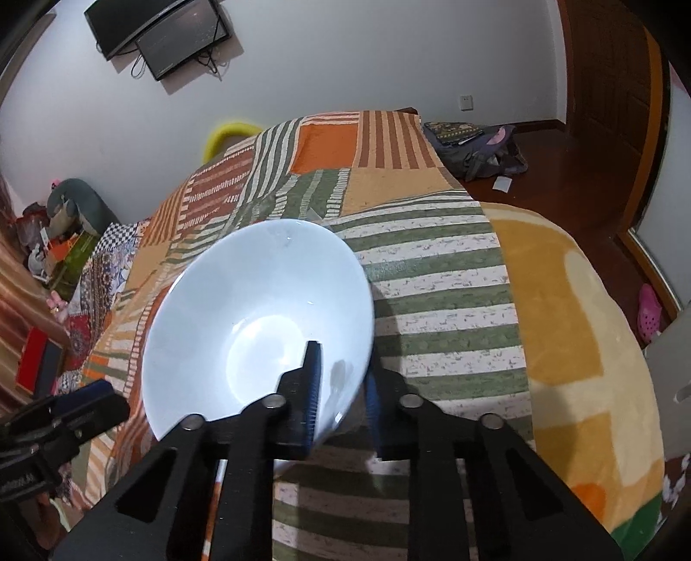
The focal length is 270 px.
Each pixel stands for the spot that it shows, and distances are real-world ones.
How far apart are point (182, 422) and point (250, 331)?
111 millimetres

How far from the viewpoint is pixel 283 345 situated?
161 mm

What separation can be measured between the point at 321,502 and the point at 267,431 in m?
0.072

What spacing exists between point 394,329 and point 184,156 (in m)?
1.418

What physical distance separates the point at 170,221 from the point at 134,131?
0.975 metres

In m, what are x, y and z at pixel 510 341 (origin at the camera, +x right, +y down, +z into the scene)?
(0.087, 0.027, 0.112)

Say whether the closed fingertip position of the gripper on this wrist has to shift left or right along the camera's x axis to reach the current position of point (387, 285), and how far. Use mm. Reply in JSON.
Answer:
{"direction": "right", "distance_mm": 28}

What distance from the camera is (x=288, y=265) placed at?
16.3 cm

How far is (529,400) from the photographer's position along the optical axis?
92 millimetres

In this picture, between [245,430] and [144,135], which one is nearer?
[245,430]

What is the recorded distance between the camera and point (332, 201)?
0.282 metres

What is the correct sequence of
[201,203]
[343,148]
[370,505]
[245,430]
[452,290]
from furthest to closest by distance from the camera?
[201,203] > [343,148] > [452,290] > [370,505] > [245,430]

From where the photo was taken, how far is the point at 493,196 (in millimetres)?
962

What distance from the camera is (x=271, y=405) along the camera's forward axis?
75mm

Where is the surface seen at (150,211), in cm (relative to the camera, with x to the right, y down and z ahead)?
(-110.5, -44.8, 124.4)

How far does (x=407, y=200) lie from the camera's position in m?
0.211

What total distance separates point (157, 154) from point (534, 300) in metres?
1.537

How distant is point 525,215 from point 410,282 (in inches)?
4.49

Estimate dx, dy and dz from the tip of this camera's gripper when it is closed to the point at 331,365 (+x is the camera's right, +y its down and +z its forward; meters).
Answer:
(-0.005, 0.005, 0.007)

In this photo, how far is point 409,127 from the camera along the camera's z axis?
41.8 centimetres

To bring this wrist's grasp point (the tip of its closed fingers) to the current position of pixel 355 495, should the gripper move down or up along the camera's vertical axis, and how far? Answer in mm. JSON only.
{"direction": "down", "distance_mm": 59}

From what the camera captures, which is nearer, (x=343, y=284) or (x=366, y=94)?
(x=343, y=284)

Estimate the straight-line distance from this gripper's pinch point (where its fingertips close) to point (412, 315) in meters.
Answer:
0.046

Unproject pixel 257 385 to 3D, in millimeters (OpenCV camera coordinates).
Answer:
(-50, 60, 152)

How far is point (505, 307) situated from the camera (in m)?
0.123

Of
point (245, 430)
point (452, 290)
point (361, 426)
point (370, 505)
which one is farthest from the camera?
point (452, 290)
